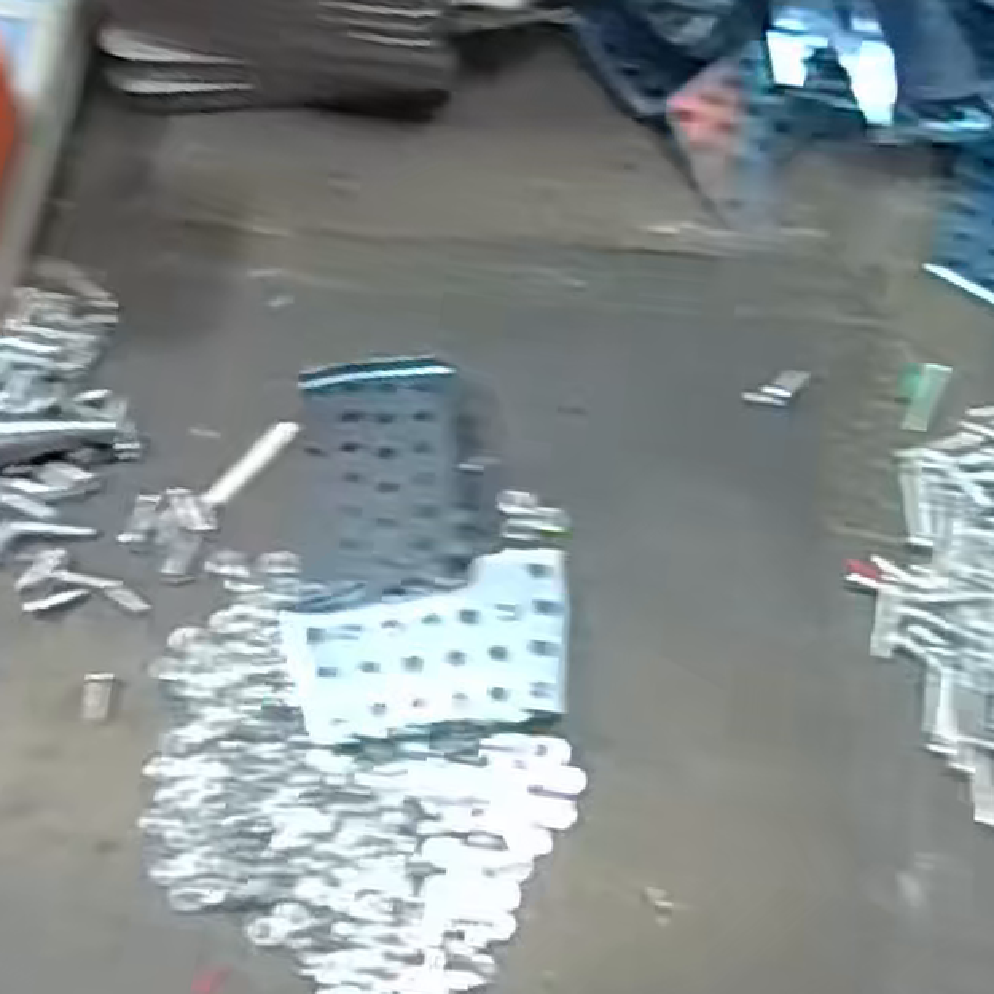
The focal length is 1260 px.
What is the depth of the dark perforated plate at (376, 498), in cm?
34.1
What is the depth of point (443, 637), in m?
0.319
